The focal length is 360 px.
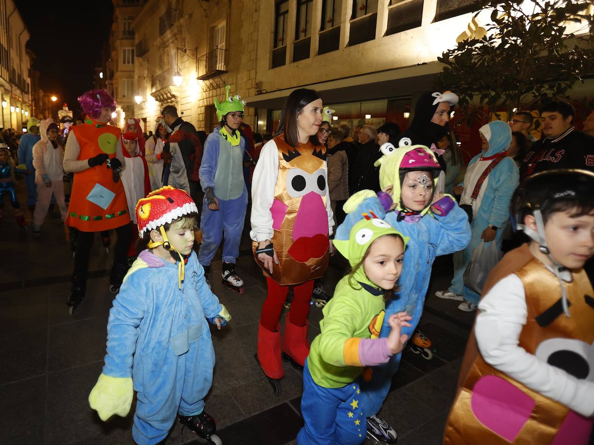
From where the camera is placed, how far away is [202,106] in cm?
1997

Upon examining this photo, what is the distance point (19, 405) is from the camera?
7.77 feet

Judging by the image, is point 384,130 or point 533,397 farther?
point 384,130

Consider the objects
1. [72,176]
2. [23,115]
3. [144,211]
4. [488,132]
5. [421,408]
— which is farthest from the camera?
[23,115]

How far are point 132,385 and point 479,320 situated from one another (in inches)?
65.9

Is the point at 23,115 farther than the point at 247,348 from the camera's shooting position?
Yes

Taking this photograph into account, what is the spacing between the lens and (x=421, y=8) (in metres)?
8.81

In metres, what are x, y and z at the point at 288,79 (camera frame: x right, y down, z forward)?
(-0.31, -5.38, 13.64)

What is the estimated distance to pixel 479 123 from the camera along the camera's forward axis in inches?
301

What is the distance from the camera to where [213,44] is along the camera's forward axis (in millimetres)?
18404

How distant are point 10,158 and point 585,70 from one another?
376 inches

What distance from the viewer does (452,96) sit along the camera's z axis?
2.91m

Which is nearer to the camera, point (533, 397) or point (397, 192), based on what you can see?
point (533, 397)

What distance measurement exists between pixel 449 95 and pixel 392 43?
304 inches

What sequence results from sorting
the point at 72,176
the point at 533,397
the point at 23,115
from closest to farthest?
the point at 533,397 → the point at 72,176 → the point at 23,115

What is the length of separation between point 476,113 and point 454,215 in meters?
3.12

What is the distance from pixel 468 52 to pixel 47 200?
6906 millimetres

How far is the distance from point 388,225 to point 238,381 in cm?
180

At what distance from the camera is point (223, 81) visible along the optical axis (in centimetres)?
1756

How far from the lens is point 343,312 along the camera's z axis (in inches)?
62.7

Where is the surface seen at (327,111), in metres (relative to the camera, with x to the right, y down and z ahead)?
(0.27, -0.98, 3.17)

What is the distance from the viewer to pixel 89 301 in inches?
153

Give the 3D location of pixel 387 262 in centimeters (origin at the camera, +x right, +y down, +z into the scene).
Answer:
(40, 17, 158)
